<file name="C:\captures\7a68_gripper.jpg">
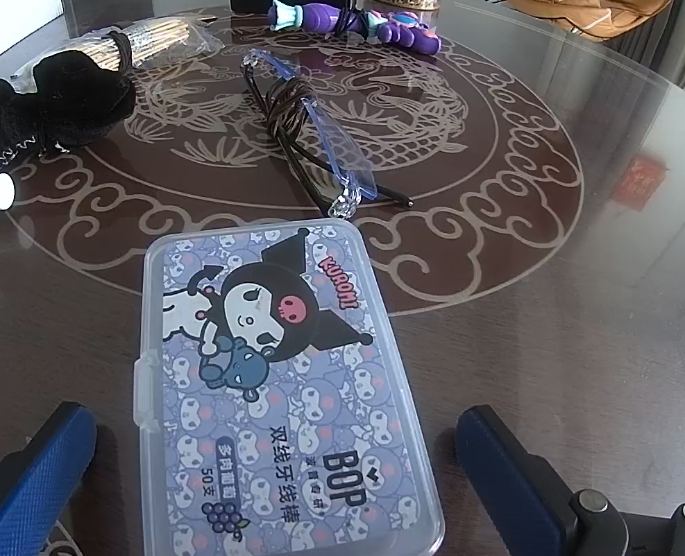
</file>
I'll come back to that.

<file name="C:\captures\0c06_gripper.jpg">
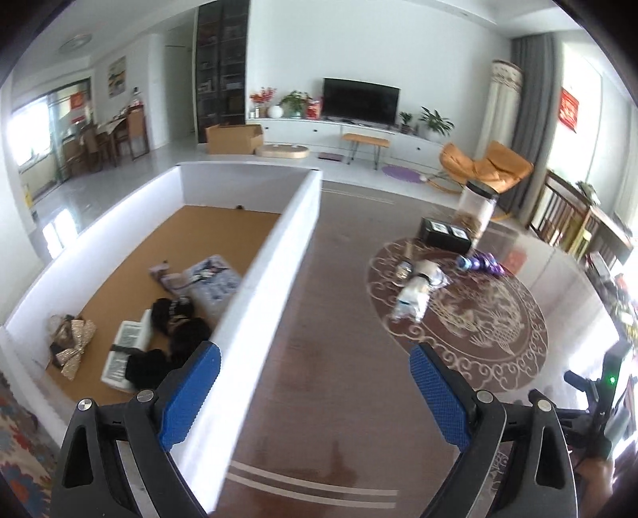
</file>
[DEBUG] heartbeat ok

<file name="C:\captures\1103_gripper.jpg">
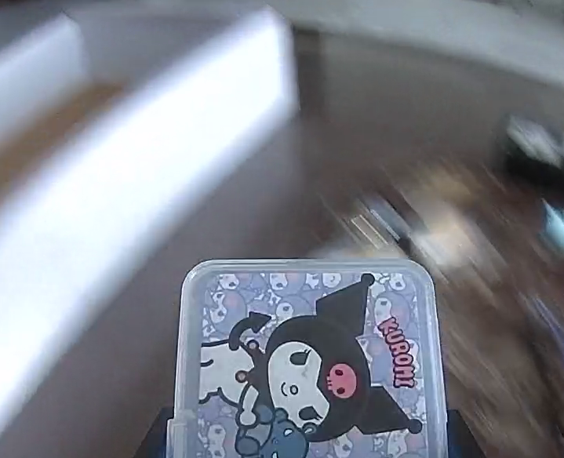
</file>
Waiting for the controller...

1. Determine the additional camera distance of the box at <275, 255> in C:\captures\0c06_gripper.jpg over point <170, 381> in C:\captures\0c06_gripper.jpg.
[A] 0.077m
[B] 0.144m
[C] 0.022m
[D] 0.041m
B
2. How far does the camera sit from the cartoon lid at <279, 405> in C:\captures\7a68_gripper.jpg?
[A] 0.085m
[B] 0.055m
A
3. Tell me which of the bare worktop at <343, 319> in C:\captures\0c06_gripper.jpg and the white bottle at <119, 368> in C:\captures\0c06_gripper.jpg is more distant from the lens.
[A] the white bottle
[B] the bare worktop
B
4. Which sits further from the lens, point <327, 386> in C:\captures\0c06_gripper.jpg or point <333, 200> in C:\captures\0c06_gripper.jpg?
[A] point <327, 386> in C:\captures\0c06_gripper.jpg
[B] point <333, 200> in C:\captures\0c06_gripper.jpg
B
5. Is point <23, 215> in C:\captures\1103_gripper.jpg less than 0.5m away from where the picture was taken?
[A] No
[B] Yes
B
